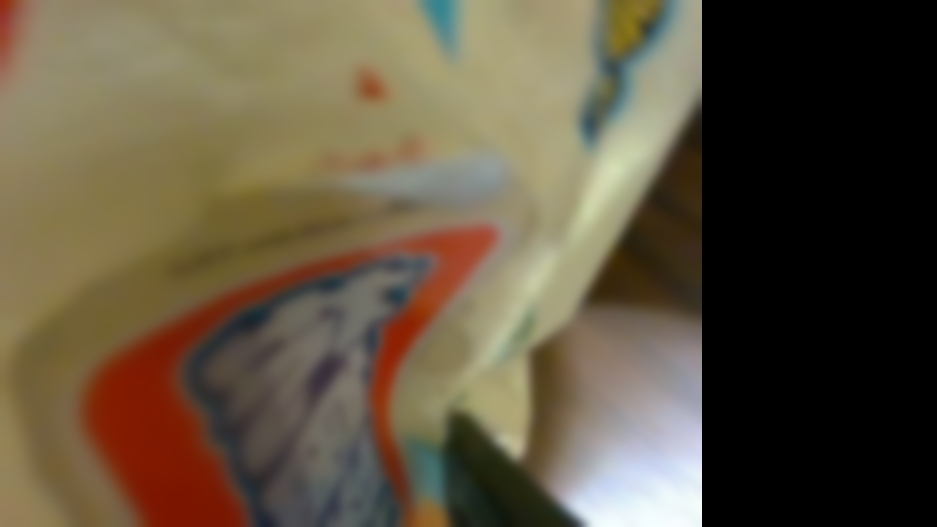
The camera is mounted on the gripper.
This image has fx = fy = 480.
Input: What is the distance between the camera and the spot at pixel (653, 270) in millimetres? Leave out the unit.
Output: 82
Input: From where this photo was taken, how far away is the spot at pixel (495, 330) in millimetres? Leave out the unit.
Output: 100
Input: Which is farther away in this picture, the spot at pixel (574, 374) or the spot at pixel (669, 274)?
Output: spot at pixel (574, 374)
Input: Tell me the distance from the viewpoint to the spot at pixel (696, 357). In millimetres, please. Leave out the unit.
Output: 82
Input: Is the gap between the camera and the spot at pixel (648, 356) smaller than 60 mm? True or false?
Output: false
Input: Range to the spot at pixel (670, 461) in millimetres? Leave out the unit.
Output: 92
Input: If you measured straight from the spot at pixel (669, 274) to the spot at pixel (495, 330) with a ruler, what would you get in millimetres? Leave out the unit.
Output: 33
